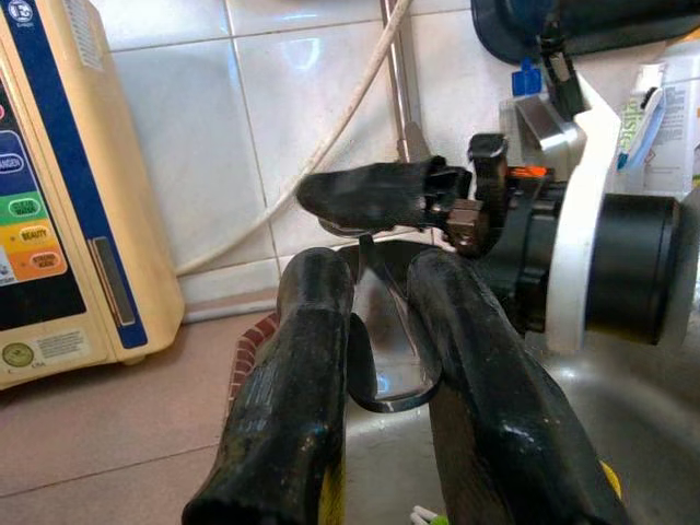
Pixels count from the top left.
Measured in 3D, the distance from point (441, 339) to point (581, 80) is 14.1 centimetres.
Relative to the camera, point (56, 123) sits at a depth of 29.7 centimetres.
The photo places point (67, 26) at a depth of 29.1 centimetres.
